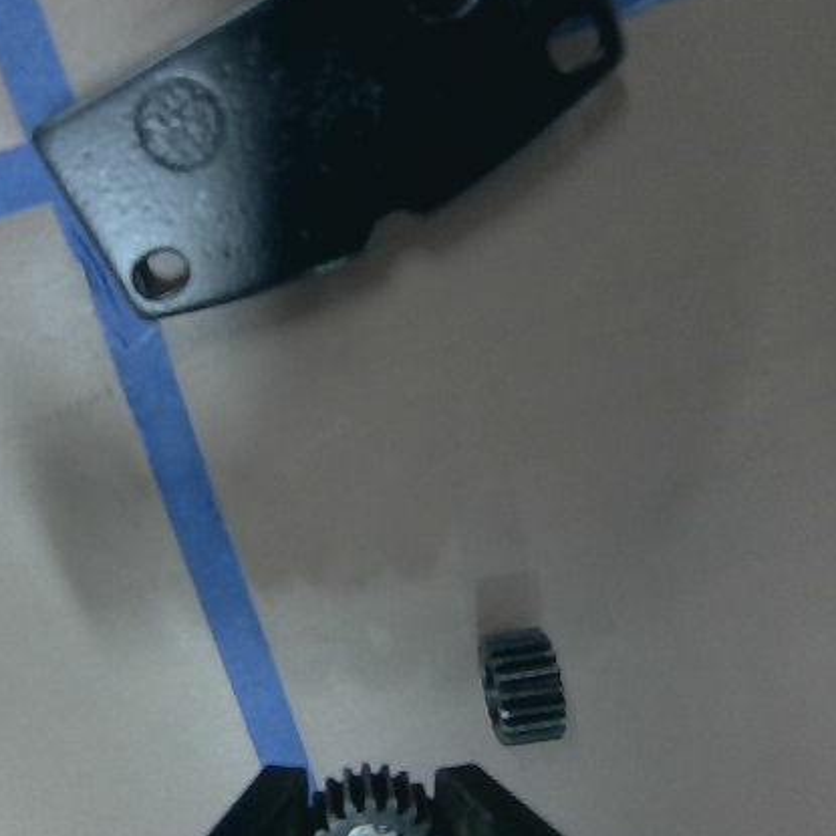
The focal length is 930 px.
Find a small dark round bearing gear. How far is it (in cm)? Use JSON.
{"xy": [520, 665], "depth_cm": 17.8}
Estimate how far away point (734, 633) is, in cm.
19.5
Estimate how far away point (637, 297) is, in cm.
17.0
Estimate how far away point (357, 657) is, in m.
0.19
